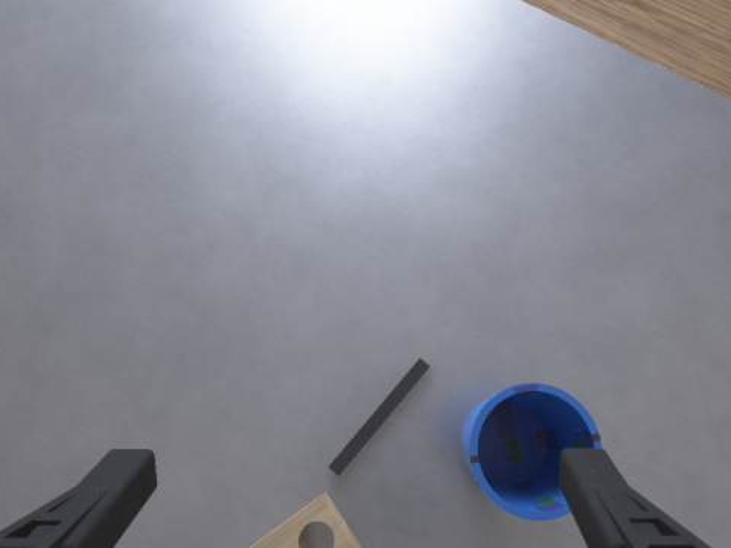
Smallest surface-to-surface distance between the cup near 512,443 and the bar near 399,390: 4.6 cm
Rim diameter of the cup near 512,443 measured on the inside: 6.6 cm
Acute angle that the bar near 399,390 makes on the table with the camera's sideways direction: 49 degrees
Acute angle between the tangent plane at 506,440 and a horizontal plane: 0 degrees
